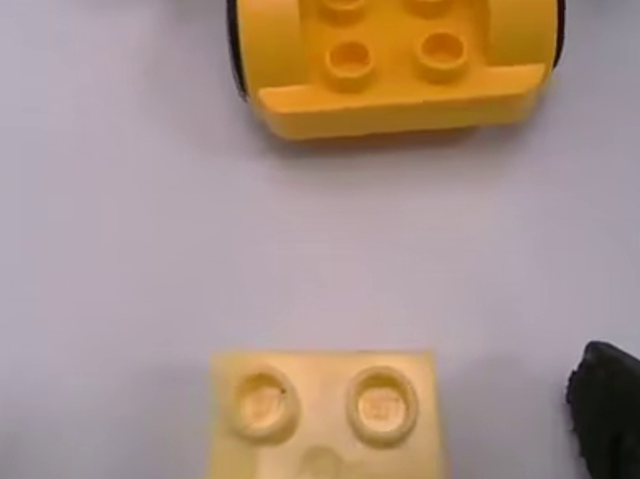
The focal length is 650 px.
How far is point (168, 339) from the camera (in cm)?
11.6
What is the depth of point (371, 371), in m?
0.089
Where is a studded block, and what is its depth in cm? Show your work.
Position in the image: (324, 446)
Edges: (211, 443), (445, 443)
Size in the image = 445 - 211 = 234 px
Real size ≈ 3.1 cm
Distance from the camera = focal length * real size / size in the image = 650 * 3.1 / 234 = 8.6 cm
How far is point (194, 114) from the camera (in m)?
0.142
